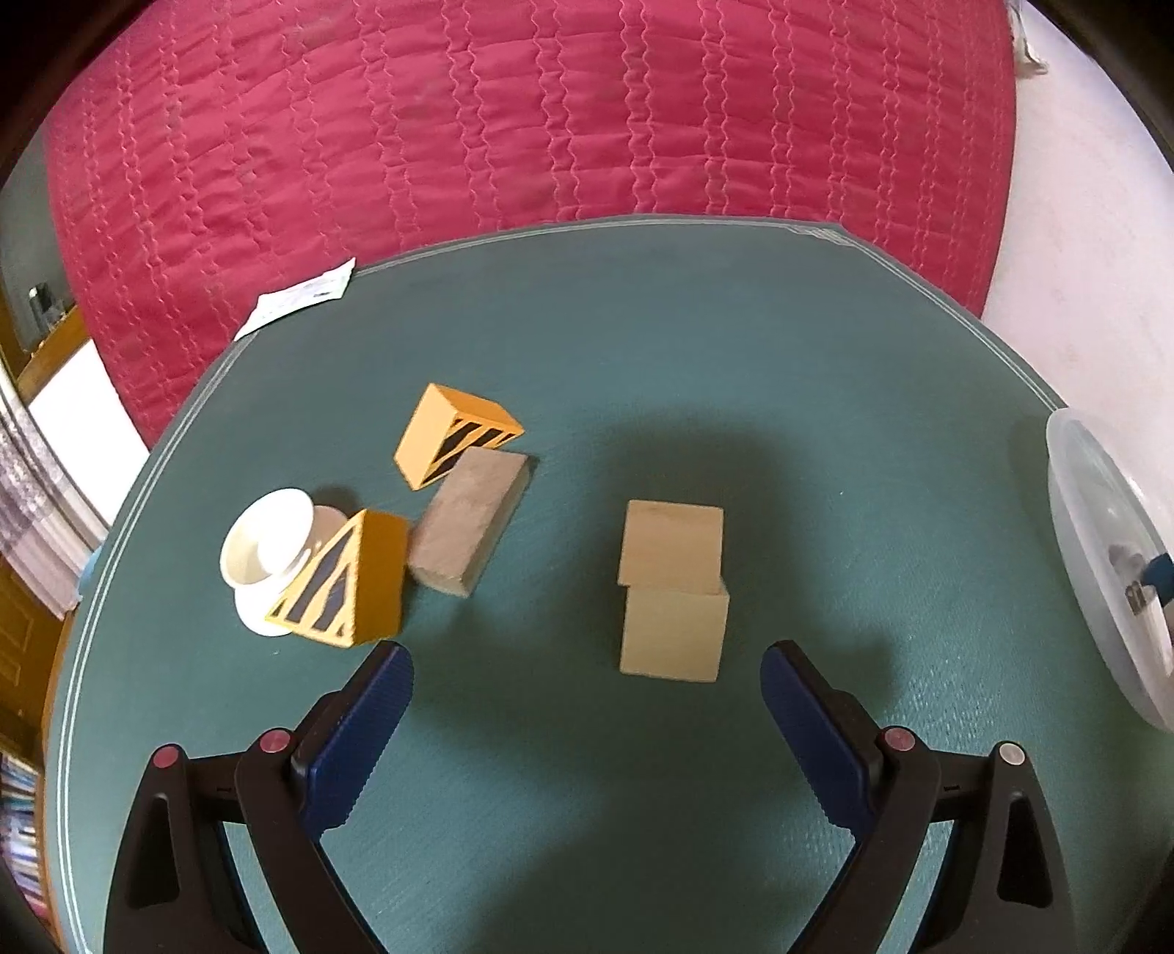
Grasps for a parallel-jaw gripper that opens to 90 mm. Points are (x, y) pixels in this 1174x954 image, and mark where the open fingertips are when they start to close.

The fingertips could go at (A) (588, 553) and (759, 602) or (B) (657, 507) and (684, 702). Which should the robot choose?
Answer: A

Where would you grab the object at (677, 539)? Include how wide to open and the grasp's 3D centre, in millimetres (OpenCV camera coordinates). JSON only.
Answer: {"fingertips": [[586, 597], [751, 597]], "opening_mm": 53, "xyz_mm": [25, 26, 139]}

